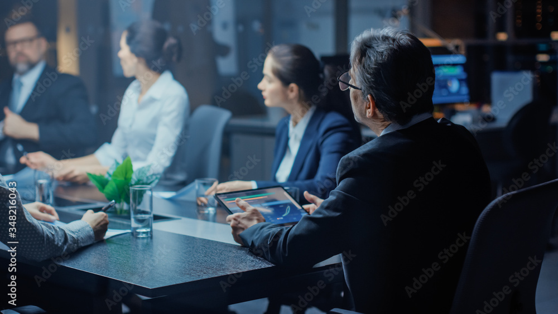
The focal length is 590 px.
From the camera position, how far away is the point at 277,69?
8.36ft

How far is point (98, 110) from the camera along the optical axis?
14.2 ft

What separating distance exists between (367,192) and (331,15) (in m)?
4.58

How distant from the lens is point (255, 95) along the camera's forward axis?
17.2ft

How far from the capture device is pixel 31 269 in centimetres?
150

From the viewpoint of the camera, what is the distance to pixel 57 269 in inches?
54.8

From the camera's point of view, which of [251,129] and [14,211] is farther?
[251,129]

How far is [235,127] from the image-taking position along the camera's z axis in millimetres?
4809

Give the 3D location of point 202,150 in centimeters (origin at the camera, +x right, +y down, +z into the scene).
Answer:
(-40, -3, 307)

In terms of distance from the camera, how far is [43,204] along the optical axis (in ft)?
5.88

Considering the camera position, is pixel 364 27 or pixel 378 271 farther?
pixel 364 27

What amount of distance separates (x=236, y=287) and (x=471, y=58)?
602cm

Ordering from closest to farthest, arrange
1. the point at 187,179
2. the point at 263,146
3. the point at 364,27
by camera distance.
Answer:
1. the point at 187,179
2. the point at 263,146
3. the point at 364,27

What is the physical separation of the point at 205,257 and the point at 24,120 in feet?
8.27

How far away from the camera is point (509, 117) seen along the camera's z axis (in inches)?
204

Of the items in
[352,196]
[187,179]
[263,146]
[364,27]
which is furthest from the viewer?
[364,27]

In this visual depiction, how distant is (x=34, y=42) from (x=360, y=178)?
332cm

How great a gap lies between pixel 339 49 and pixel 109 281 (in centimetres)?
450

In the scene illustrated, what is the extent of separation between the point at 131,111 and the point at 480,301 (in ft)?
8.63

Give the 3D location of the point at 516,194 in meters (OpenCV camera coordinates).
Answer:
(0.45, 0.07, 1.10)

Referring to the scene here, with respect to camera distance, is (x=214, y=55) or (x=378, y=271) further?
(x=214, y=55)

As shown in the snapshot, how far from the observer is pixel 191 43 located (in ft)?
16.0

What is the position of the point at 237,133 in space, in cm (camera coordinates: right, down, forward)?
(-34, -19, 479)
